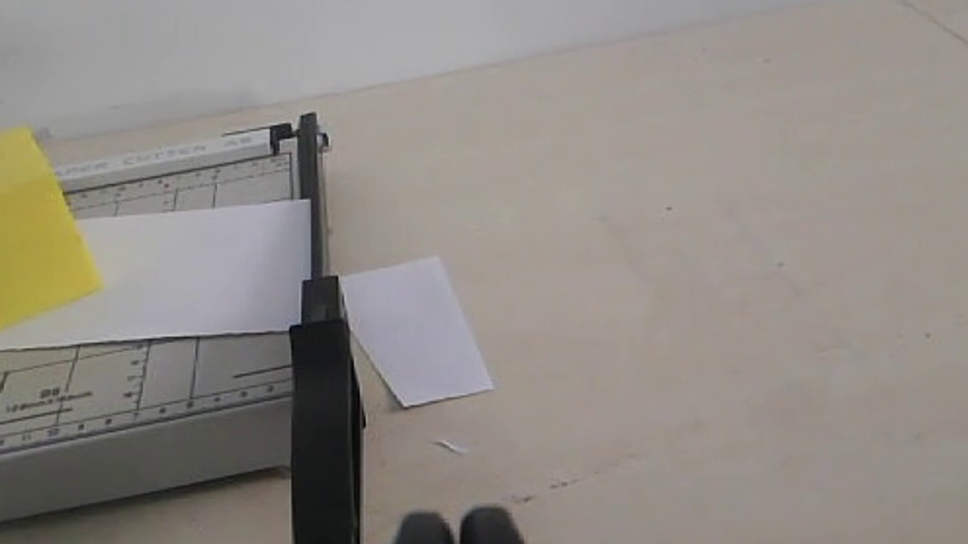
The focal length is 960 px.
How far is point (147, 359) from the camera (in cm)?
38.4
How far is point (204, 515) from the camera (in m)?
0.363
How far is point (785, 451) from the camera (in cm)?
34.6
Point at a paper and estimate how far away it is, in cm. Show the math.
Pixel: (405, 317)
Edges: (367, 353), (461, 314)
Span in the image = sqrt((461 - 367)**2 + (353 - 314)**2) = 102 px
True span ~ 4.7 cm
Distance from the camera = focal length * true span / span in the image = 960 * 4.7 / 102 = 44.2 cm
